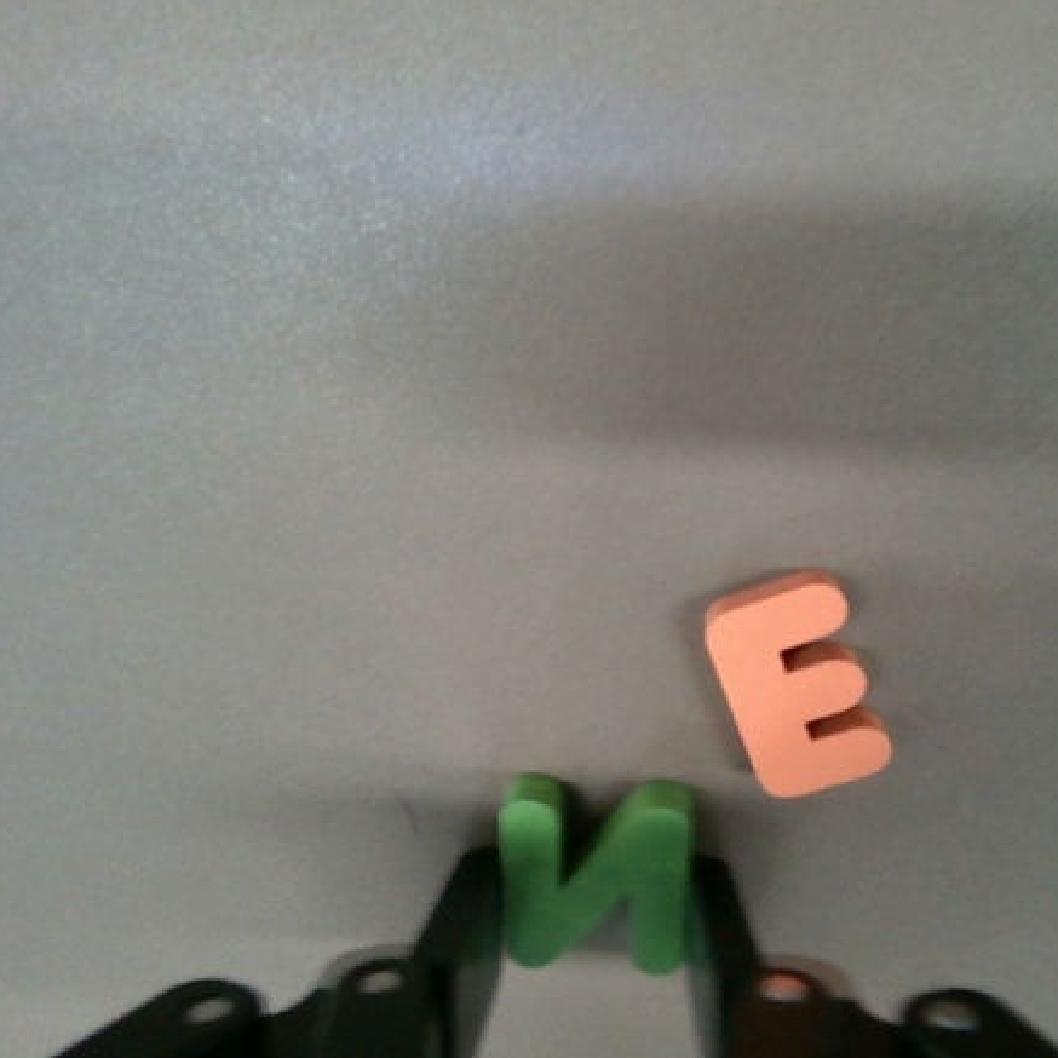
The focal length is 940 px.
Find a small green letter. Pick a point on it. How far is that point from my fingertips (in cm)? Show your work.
Where the fingertips would meet: pixel (595, 936), depth ~ 16.4 cm
Small green letter: pixel (637, 863), depth ~ 14.7 cm
Ahead = object depth - fingertip depth = 14.7 - 16.4 = -1.7 cm
Right of the fingertips ~ 0.8 cm
Down from the fingertips ~ -1.8 cm
Straight-line distance = sqrt(ahead**2 + right**2 + down**2) = sqrt((-1.7)**2 + 0.8**2 + (-1.8)**2) = 2.6 cm
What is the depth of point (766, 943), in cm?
16.0
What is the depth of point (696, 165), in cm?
12.3
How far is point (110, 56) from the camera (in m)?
0.122
